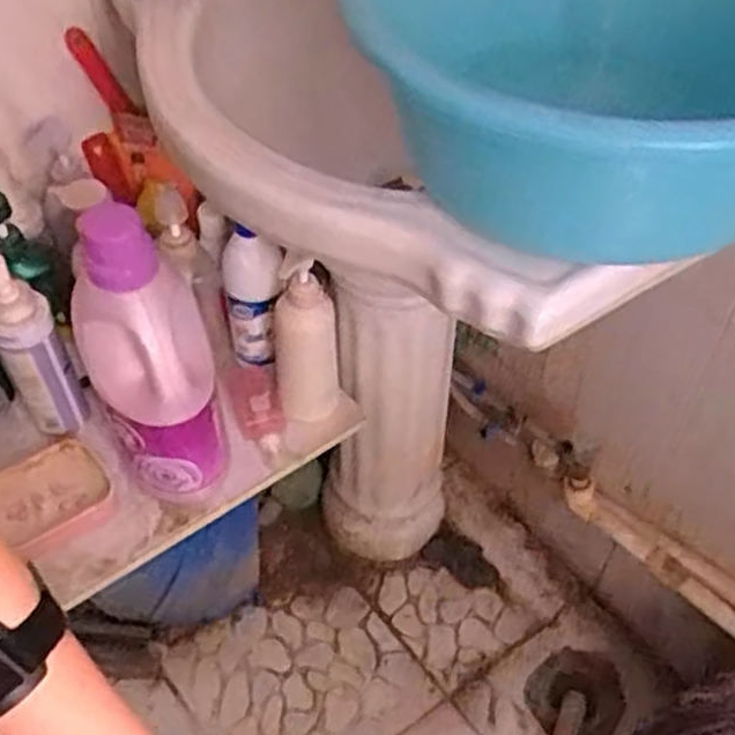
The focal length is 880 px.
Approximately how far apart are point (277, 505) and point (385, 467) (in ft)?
0.848

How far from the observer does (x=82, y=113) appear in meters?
0.950

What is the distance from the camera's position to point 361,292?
2.936 ft

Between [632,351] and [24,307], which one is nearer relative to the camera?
[24,307]

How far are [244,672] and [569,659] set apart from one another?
454mm

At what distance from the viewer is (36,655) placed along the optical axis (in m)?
0.386

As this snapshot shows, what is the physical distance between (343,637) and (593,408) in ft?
1.569

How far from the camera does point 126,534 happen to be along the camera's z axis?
0.892m

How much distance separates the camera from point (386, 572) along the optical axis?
1.272 metres

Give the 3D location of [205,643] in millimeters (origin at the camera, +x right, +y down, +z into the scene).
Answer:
(-230, 390, 1203)

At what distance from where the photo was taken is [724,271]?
817 mm

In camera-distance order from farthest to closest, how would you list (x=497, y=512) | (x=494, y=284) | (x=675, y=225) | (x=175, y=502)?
(x=497, y=512) > (x=175, y=502) > (x=494, y=284) > (x=675, y=225)

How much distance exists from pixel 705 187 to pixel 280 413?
0.587 m

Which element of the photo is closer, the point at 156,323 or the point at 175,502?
the point at 156,323

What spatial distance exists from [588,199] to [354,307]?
416mm

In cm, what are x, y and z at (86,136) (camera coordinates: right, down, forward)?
(-29.9, -24.1, 96.5)

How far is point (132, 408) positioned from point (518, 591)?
0.681m

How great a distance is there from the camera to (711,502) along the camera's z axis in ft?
3.367

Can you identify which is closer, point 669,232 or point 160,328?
point 669,232

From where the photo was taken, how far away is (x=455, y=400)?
3.911 ft

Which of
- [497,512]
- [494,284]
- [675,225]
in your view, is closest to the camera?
[675,225]

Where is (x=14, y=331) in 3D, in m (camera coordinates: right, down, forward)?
(-0.336, -0.032, 0.846)

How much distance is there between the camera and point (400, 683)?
1180 mm
